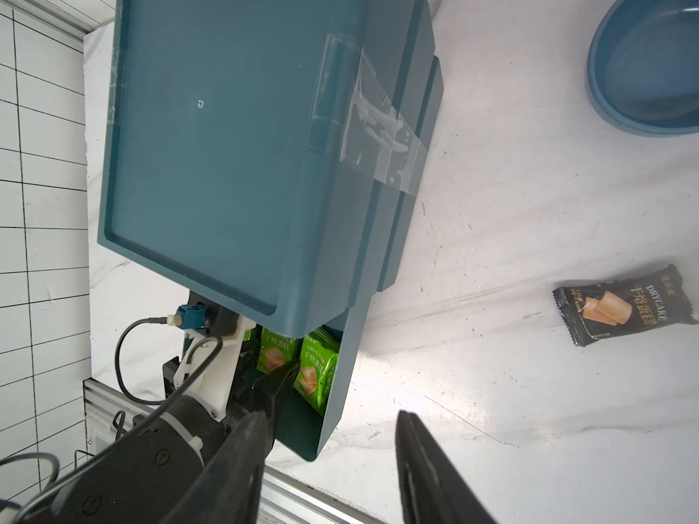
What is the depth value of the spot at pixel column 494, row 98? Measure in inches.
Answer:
12.1 inches
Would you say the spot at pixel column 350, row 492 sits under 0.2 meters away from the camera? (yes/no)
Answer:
No
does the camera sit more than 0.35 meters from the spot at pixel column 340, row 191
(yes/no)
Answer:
No
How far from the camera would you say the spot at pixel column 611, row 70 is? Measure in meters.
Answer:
0.266 meters
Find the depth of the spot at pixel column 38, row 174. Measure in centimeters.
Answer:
54.8 centimeters
